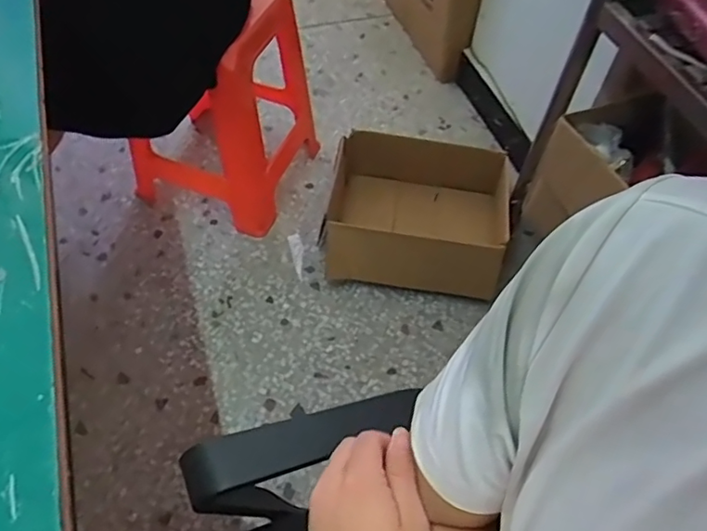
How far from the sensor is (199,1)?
1116 millimetres

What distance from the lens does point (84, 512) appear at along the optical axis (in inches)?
40.53

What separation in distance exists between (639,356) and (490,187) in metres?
1.292

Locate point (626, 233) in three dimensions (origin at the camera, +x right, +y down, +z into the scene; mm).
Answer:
(114, -13, 243)

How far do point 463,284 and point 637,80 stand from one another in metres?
0.526

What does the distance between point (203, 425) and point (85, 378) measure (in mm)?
263

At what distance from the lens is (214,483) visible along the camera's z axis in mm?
523

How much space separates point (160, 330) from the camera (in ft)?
4.089

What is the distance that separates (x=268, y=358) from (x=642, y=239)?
3.526ft

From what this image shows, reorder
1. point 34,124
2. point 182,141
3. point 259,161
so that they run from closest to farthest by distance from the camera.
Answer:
point 34,124 < point 259,161 < point 182,141

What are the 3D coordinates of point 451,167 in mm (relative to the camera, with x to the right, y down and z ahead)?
(243, -243, 1451)

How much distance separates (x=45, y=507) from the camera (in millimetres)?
354

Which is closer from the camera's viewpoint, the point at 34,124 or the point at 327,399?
the point at 34,124

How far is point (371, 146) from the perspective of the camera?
1.426 m

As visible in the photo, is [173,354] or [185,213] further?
[185,213]

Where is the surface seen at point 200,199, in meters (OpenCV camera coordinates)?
(-0.379, -0.165, 1.449)

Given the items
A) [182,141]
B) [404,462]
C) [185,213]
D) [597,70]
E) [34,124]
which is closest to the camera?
[404,462]

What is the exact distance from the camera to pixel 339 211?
144.7 centimetres

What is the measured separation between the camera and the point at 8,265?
0.450 metres

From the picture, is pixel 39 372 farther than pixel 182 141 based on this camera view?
No

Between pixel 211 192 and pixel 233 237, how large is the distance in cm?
13.2

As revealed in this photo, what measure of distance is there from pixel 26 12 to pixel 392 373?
35.20 inches

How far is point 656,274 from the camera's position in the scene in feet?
0.761
